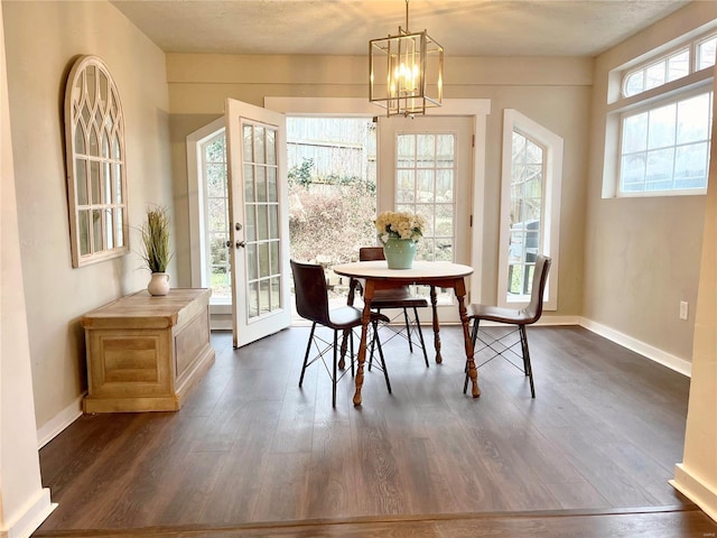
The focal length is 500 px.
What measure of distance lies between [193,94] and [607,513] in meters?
4.27

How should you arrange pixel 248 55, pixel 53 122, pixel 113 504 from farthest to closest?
pixel 248 55, pixel 53 122, pixel 113 504

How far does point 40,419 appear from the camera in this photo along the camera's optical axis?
239 centimetres

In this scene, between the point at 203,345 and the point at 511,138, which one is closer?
the point at 203,345

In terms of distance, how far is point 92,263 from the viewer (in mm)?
2906

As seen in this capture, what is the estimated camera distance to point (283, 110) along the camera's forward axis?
4469mm

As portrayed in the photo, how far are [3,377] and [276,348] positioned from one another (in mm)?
2485

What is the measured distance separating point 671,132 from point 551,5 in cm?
129

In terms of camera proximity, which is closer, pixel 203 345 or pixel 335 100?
pixel 203 345

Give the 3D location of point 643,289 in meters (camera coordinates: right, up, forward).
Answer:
(2.18, -0.16, 3.83)

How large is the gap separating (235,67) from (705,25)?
3.52m

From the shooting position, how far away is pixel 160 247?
11.1 ft

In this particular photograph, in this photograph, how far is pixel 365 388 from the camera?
124 inches

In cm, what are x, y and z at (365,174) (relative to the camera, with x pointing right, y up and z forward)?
(12, 152, 806)

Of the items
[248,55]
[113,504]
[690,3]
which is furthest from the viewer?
[248,55]

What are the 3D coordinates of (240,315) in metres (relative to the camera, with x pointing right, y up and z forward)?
(-0.95, -0.38, 4.04)

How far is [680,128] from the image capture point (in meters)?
3.55

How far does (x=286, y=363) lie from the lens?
365 cm

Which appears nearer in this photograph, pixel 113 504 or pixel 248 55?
pixel 113 504

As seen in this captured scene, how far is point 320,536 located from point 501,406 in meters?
1.47

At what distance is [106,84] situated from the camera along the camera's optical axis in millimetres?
3145

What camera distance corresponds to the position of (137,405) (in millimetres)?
2779

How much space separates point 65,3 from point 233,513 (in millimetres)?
2706
